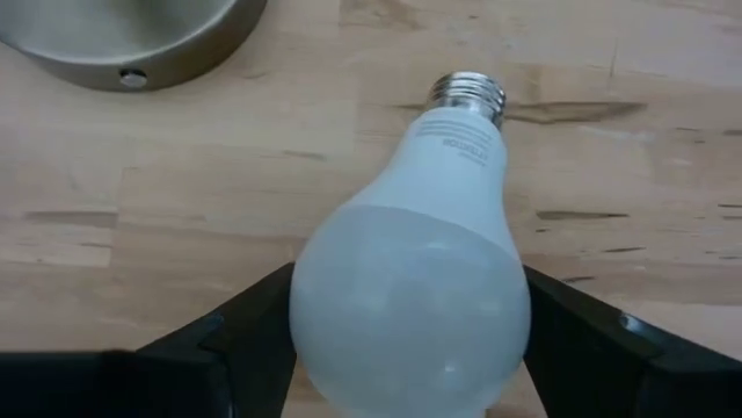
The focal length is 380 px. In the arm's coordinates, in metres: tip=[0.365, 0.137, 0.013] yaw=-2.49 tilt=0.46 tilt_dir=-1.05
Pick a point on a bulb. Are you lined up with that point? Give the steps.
Bulb: pixel (410, 302)
Where the gripper would land: (409, 275)
Offset right in the image ≈ -0.005 m
Offset up in the image ≈ -0.002 m
Image right, in the arm's axes = (cos(yaw), sin(yaw)) = (cos(-2.49), sin(-2.49)) = (-0.795, -0.606)
Image up, in the arm's axes = (-sin(yaw), cos(yaw)) = (0.606, -0.795)
Move = offset right × image right + offset up × image up = -0.005 × (-0.795, -0.606) + (-0.002) × (0.606, -0.795) = (0.003, 0.005) m
New position = tip + move = (0.365, 0.137) + (0.003, 0.005) = (0.368, 0.142) m
Distance to move = √(0.003² + 0.005²) = 0.006 m
Lined up (within 0.02 m)? 0.006 < 0.02, so yes
